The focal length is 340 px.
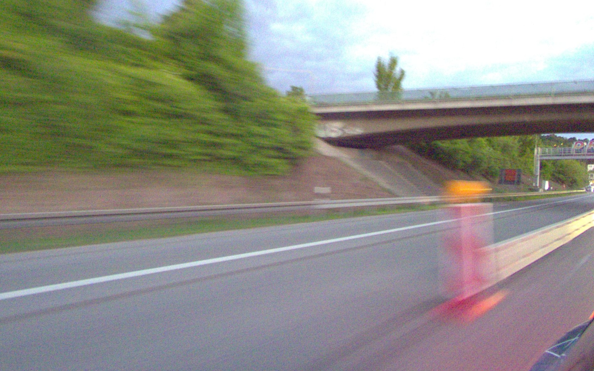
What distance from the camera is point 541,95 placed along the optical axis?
24159mm

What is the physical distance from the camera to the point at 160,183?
564 inches

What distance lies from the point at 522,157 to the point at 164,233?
288ft

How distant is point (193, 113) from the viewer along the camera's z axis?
50.0ft

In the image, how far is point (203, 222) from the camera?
41.1ft

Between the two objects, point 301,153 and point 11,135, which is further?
point 301,153

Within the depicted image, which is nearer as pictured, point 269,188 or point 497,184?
point 269,188

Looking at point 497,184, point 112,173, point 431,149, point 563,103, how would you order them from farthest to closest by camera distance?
point 497,184 > point 431,149 > point 563,103 > point 112,173

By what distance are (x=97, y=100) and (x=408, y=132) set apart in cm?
2952

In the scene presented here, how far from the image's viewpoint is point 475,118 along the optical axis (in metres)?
27.2

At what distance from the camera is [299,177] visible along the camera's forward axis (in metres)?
21.2

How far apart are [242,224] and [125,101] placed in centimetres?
747

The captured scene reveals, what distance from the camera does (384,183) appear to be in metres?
27.3

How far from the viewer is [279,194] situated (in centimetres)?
1834

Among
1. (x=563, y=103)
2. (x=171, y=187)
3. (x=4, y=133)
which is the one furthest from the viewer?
(x=563, y=103)

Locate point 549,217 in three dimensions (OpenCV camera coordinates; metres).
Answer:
(11.76, 1.44, 16.41)

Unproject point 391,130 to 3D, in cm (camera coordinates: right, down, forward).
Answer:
(800, -451, 2931)

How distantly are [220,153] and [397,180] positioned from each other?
17.8 m

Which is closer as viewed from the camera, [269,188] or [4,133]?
[4,133]

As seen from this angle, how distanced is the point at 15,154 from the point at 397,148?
36.3 meters

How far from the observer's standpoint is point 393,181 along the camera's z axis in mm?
28708

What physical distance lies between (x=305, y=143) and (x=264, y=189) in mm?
3634

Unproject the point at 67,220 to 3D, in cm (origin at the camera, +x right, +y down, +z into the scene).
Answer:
(-537, 79, 775)
